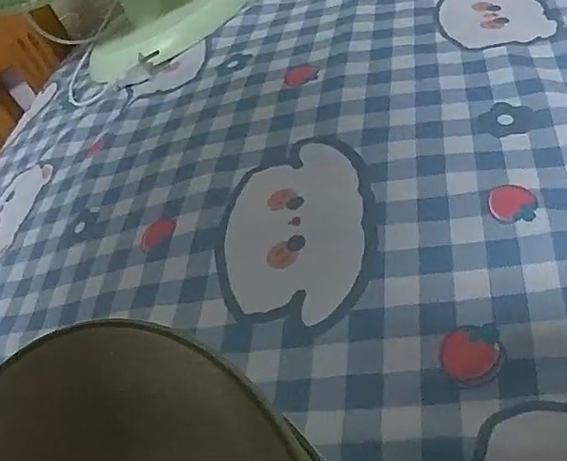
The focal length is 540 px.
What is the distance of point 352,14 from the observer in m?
0.39

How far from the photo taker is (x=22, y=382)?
0.13 meters

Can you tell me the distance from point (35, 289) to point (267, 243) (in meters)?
0.17

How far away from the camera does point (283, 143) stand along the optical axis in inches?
12.17

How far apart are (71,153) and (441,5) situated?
0.30m

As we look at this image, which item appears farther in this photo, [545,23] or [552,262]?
[545,23]

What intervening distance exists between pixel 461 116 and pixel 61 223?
0.26 meters

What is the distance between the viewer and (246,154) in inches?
12.35

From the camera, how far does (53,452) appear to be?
0.13m

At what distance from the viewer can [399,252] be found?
0.23 m

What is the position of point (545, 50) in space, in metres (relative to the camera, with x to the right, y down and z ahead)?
(0.151, -0.123, 0.296)

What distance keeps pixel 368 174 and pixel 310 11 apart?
0.725ft

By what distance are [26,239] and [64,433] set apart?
26.7 cm

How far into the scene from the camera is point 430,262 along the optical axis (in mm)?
220

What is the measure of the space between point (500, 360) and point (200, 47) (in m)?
0.37

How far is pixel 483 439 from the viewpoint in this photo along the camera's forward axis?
0.16 metres

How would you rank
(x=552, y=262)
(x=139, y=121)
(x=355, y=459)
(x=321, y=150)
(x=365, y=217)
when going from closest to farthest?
1. (x=355, y=459)
2. (x=552, y=262)
3. (x=365, y=217)
4. (x=321, y=150)
5. (x=139, y=121)

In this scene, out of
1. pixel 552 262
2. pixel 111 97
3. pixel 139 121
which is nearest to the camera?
pixel 552 262

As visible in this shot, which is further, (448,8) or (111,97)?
(111,97)

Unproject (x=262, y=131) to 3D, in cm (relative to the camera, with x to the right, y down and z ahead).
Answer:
(-1.5, -6.1, 32.4)

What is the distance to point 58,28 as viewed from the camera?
2.033 ft

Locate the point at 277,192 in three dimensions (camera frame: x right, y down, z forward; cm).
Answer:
(-0.3, -2.0, 28.2)
